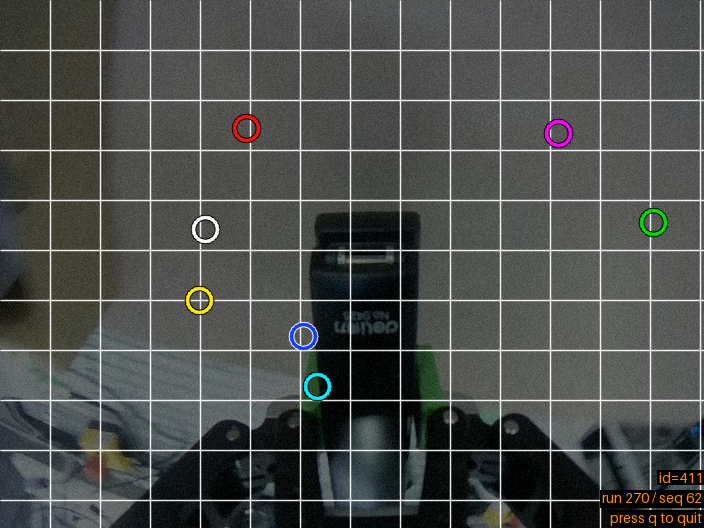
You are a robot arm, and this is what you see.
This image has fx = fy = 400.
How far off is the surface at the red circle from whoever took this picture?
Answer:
19.5 centimetres
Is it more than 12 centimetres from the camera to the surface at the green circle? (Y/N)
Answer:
Y
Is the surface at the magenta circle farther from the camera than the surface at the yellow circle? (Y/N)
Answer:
N
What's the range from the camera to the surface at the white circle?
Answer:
22.8 centimetres
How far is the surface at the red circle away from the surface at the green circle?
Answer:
26.8 centimetres
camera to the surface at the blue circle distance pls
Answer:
27.1 centimetres
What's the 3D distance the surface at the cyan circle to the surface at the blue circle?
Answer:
15.3 centimetres
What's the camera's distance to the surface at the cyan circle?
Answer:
12.0 centimetres
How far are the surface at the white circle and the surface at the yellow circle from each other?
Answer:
5.7 centimetres
